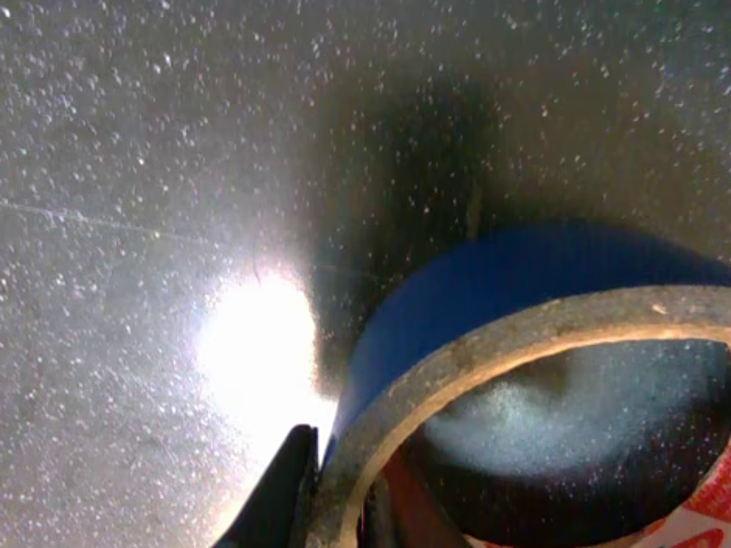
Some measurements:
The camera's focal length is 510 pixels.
Could you tell me how far apart point (197,421) and point (253,426) really are? -> around 0.016 metres
How far back from point (359,79) is point (174,449) along the optical axis? -> around 0.028 metres
Quick one: depth of point (396,145)? -> around 0.111 metres
Report the depth value at point (197,421). -> around 0.134 metres
